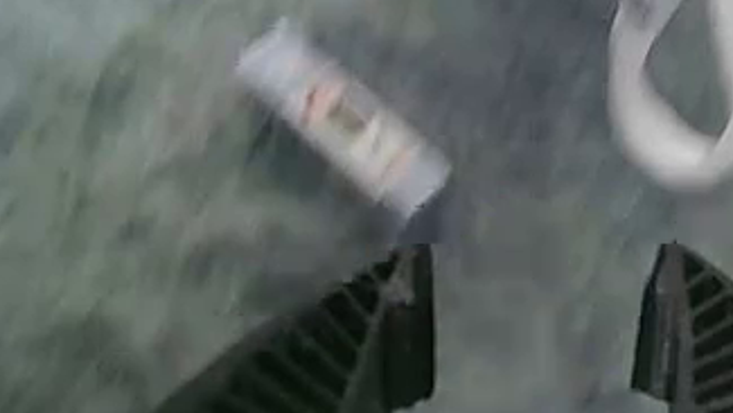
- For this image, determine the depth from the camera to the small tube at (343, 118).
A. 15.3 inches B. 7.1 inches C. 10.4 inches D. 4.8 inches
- C
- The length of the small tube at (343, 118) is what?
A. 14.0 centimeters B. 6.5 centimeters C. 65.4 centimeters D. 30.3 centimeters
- B
